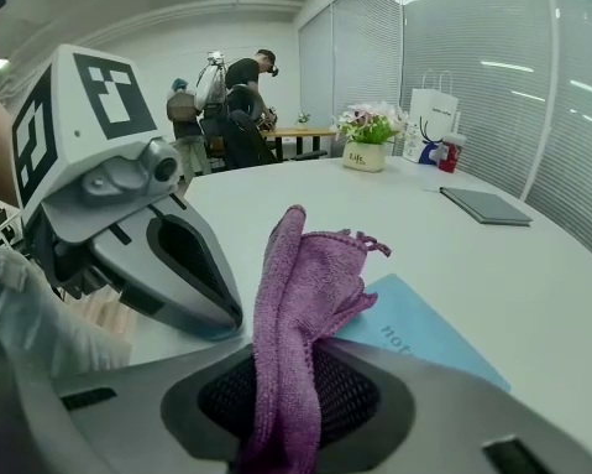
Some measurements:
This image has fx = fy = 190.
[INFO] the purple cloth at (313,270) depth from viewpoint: 91 millimetres
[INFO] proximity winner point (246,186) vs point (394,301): Point (394,301)
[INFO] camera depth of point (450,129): 533 millimetres
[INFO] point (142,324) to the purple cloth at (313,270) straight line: 175 millimetres
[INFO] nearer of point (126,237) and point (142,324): Point (126,237)
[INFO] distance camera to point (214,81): 1216 millimetres
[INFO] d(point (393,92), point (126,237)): 1915 millimetres
